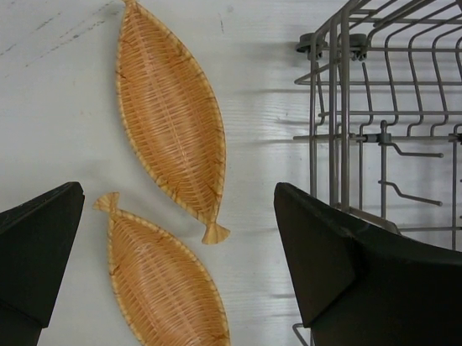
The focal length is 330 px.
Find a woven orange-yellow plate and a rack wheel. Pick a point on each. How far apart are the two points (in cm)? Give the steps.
Woven orange-yellow plate: pixel (165, 291), depth ~ 39.1 cm
Rack wheel: pixel (304, 46), depth ~ 38.0 cm
Difference in the image plane ~ 33.2 cm
Depth difference = 39.1 - 38.0 = 1.1 cm
Total distance = sqrt(difference in the image plane**2 + depth difference**2) = sqrt(33.2**2 + 1.1**2) = 33.2 cm
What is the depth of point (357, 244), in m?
0.078
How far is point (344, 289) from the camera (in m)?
0.083
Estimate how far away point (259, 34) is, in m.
0.402
